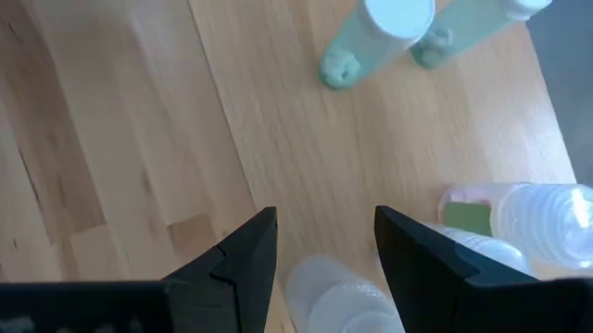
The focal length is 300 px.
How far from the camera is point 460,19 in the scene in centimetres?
13.4

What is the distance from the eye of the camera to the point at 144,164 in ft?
0.873

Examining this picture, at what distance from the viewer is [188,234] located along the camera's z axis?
0.889 feet

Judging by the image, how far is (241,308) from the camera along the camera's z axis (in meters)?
0.063

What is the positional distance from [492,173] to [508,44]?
0.270ft

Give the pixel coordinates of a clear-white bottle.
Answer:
(345,301)

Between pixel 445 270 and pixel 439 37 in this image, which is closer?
pixel 445 270

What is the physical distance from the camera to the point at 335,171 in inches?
6.05

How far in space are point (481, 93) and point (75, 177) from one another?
0.314 m

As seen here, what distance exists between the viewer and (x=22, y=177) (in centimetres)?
24.4

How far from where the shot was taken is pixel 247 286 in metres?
0.067

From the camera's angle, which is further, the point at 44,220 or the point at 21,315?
the point at 44,220

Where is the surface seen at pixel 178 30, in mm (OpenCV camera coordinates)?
(-117, -129, 280)

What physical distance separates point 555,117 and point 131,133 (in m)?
0.322

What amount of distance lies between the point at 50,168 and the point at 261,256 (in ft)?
0.869

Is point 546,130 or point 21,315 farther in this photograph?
point 546,130

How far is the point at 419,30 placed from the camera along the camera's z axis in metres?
0.098

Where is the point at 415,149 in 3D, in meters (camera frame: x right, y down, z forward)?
(0.063, -0.010, 0.166)
